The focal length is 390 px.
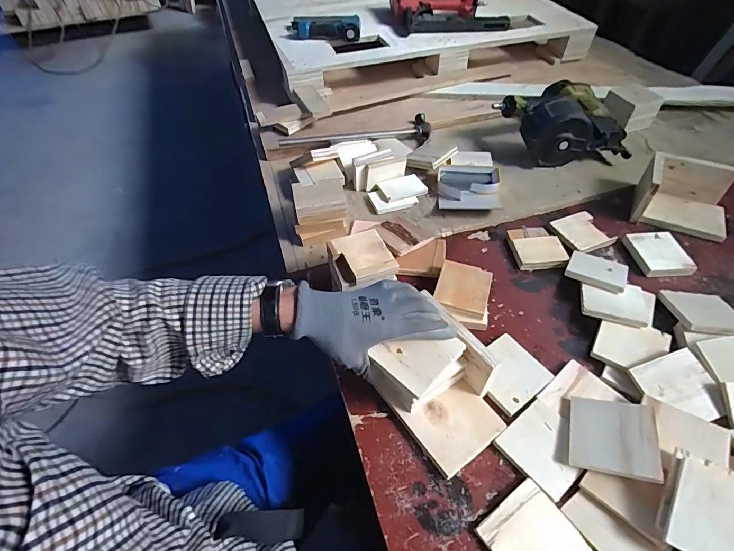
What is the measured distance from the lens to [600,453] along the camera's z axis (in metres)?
0.45

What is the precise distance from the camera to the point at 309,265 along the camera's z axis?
27.76 inches

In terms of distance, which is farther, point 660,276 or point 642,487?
point 660,276

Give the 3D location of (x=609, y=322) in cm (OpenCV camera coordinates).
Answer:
(36.2, 7.0, 57.1)

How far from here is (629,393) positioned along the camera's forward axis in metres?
0.51

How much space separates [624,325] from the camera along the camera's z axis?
0.56m

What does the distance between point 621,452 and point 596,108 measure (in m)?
0.75

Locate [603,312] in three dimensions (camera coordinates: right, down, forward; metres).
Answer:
(0.357, 0.055, 0.578)

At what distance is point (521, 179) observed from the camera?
838mm

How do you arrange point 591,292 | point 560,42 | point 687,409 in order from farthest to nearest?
point 560,42 → point 591,292 → point 687,409

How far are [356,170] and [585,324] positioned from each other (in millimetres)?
499

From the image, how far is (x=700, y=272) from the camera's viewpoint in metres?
0.66

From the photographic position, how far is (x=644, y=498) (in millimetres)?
414

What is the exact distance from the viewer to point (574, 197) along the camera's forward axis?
0.79 meters

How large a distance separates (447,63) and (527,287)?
28.32 inches

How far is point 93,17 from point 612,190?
8.849 ft

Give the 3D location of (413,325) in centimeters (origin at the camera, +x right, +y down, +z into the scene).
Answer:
(5.4, 5.8, 45.2)

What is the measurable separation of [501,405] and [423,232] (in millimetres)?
337

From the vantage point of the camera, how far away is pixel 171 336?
40.2 cm

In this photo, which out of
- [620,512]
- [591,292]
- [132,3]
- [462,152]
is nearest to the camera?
[620,512]

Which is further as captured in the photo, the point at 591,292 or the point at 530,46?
the point at 530,46

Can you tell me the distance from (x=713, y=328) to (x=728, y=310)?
0.07 m
